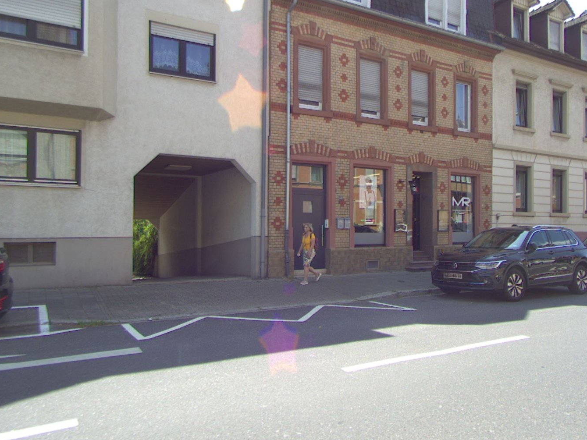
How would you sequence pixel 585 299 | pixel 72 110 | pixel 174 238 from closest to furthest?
1. pixel 72 110
2. pixel 585 299
3. pixel 174 238

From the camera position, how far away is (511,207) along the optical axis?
56.6 ft

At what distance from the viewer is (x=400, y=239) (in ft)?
47.2

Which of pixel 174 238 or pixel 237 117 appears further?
pixel 174 238

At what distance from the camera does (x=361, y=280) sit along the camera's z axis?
1202 centimetres

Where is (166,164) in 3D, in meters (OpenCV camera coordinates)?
(-3.79, -1.61, 12.75)

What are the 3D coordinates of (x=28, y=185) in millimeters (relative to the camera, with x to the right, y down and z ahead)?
(-5757, -721, 9176)

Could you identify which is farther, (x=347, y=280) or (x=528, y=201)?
(x=528, y=201)

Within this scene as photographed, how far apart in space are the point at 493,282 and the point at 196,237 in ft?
34.5

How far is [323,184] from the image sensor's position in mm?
12950

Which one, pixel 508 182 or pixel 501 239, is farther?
pixel 508 182

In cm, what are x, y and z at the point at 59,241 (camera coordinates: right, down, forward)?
(-524, 47, 949)

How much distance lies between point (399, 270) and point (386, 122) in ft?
15.1

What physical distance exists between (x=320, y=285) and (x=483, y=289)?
150 inches

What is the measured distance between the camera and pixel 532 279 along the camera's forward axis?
9.97 metres

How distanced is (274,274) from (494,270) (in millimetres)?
5474

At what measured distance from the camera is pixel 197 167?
14.1 m

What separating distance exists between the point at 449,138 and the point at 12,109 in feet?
43.3

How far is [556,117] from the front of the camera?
63.0 ft

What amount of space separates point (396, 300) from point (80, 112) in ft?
26.3

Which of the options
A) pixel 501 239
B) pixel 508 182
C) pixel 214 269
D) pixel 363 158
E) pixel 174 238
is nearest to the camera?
pixel 501 239

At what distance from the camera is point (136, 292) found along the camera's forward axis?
30.6 ft

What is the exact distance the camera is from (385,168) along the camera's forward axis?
1407 cm
